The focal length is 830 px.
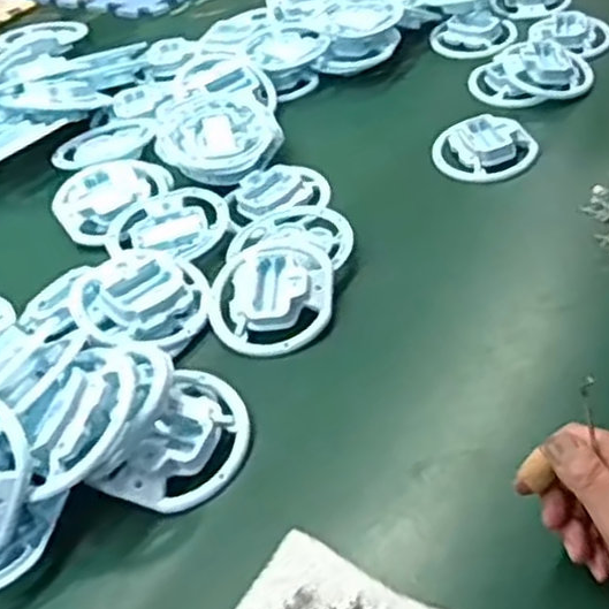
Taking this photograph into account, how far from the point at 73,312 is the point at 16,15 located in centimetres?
76.8

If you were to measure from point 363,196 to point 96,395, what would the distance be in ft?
1.121

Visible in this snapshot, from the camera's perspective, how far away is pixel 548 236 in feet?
2.350

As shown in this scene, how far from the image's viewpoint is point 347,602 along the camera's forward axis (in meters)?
0.502

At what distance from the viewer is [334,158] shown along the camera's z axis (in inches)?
33.97

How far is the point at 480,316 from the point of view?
67.1 cm

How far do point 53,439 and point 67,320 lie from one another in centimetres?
15.0

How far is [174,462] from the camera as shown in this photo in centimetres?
59.3

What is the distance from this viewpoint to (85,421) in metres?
0.574

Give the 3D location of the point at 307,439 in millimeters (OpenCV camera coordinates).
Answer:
(6, 99, 638)

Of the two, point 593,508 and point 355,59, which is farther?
point 355,59

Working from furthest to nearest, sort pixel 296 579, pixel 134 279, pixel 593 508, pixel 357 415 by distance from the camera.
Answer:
pixel 134 279, pixel 357 415, pixel 296 579, pixel 593 508

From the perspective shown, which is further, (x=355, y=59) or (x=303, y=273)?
(x=355, y=59)

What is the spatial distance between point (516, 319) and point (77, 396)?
32.5 centimetres

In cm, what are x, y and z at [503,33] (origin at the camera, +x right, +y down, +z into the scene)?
(25.1, -34.3, 100.0)

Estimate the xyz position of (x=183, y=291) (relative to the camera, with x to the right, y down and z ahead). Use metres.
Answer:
(-0.094, -0.012, 0.715)

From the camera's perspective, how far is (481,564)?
502 mm

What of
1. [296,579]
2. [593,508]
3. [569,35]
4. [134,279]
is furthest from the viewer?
[569,35]

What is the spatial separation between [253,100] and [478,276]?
0.343 m

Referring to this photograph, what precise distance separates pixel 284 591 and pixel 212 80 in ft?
1.921

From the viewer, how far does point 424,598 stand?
49.9 cm

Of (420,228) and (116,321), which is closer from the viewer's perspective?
(116,321)

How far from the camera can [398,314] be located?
691mm
